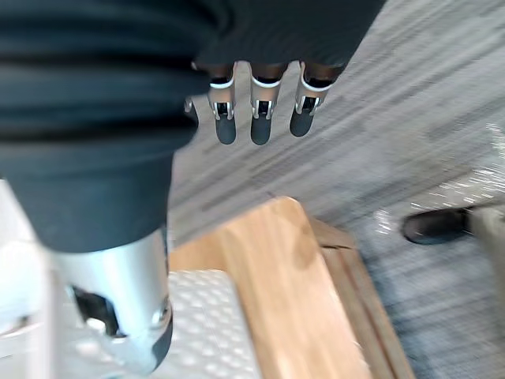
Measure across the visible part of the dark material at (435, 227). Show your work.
True size ≈ 7.2 cm
Edges: (433, 211), (437, 243)
Apparent size = √((437 − 433)² + (243 − 211)²) = 32 px
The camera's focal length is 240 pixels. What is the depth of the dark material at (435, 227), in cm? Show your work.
Depth = focal length × true size ÷ apparent size = 240 × 7.2 ÷ 32 = 54.0 cm
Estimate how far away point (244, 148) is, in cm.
86.0
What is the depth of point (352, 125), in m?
0.693
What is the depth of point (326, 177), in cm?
70.5
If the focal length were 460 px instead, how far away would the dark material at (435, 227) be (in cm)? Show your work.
Depth = focal length × true size ÷ apparent size = 460 × 7.2 ÷ 32 = 103.5 cm
